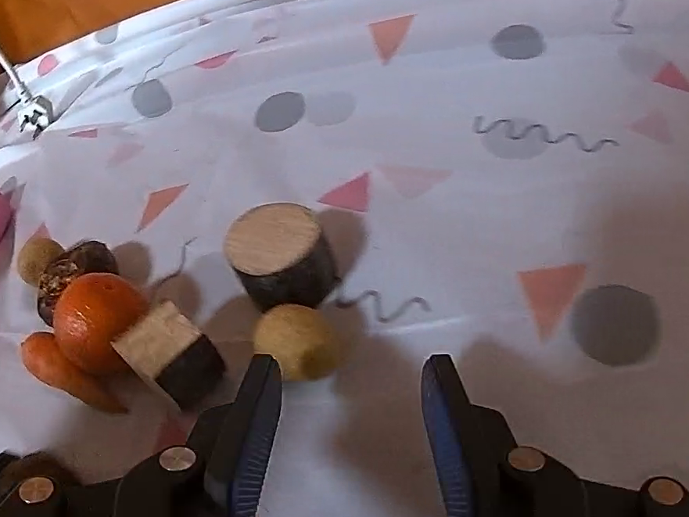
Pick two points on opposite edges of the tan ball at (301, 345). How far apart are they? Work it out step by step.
True span ≈ 2.7 cm
Opposite edges: (264, 313), (331, 371)
Span in pixels = √((331 - 264)² + (371 - 313)²) = 89 px
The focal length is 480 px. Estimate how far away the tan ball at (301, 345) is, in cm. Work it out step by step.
Depth = focal length · true span / span in pixels = 480 · 2.7 / 89 = 14.6 cm
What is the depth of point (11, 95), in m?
0.43
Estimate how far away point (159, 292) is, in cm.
19.2
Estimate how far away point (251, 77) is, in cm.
27.4
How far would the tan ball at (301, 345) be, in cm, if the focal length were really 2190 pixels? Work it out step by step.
Depth = focal length · true span / span in pixels = 2190 · 2.7 / 89 = 66.4 cm
